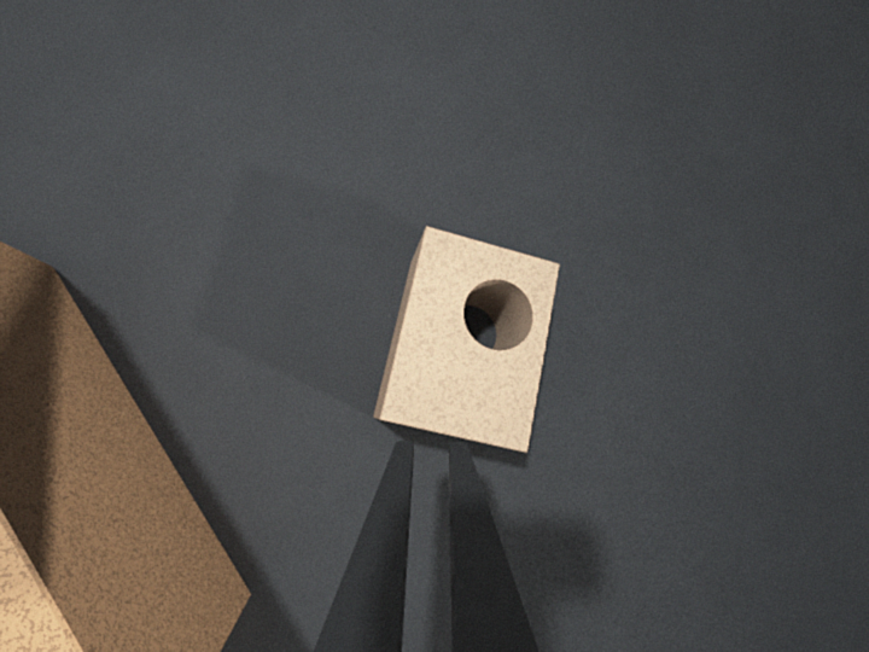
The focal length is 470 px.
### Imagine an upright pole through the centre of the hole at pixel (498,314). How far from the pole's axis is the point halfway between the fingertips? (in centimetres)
Approximately 6 cm

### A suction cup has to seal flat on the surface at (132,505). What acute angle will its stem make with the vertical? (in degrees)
Approximately 90 degrees

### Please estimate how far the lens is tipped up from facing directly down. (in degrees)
Approximately 14 degrees

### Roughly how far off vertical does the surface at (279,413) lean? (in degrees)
Approximately 90 degrees

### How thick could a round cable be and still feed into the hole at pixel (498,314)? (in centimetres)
Approximately 3 cm

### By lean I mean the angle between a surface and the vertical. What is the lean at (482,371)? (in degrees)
Approximately 90 degrees

